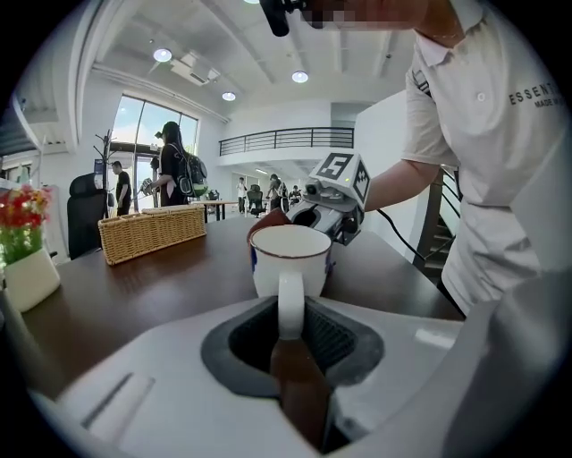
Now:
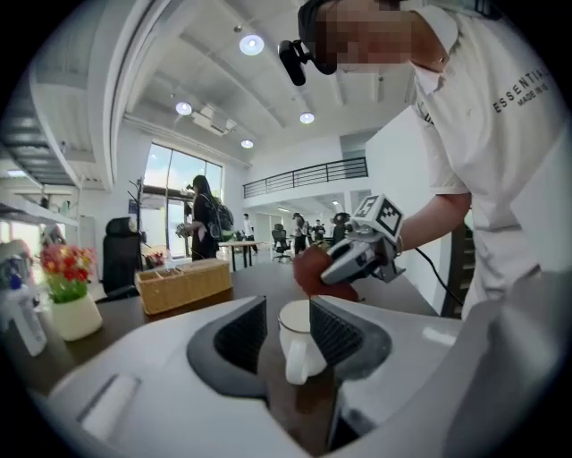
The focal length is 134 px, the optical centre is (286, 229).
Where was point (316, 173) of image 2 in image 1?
[300, 137]
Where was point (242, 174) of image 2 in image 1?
[220, 130]
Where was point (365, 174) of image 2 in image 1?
[351, 146]
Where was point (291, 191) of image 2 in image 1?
[271, 152]
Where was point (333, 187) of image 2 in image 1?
[316, 153]
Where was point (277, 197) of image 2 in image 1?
[256, 157]
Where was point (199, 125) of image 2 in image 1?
[178, 74]
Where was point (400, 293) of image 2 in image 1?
[379, 249]
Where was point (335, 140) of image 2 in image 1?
[326, 106]
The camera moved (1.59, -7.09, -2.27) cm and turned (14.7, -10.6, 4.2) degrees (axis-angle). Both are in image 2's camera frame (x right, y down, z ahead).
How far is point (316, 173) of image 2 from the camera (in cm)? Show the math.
Same point in image 1: (300, 137)
Lens distortion: too large to triangulate
Depth ≈ 508.2 cm
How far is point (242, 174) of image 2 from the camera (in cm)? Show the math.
Same point in image 1: (220, 130)
Lens distortion: too large to triangulate
Depth ≈ 656.9 cm
